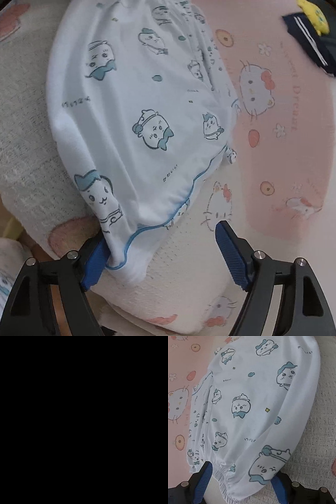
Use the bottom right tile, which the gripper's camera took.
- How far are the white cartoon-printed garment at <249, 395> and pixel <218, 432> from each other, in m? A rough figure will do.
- The distance of the white cartoon-printed garment at <249, 395> from pixel <218, 432> is about 0.09 m.
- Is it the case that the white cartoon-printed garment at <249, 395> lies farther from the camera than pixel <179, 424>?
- No.
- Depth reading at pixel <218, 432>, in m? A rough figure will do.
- Pixel <218, 432> appears at a camera distance of 0.18 m.
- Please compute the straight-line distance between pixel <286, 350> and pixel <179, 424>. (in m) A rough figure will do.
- The Euclidean distance from pixel <286, 350> to pixel <179, 424> measures 0.45 m.
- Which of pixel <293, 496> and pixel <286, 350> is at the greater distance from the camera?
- Of pixel <293, 496> and pixel <286, 350>, the more distant from the viewpoint is pixel <286, 350>.
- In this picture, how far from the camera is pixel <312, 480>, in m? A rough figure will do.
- Measured from the camera, pixel <312, 480> is 0.09 m away.
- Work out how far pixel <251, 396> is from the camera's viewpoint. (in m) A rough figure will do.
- Pixel <251, 396> sits 0.14 m from the camera.
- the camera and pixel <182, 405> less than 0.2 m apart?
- No.
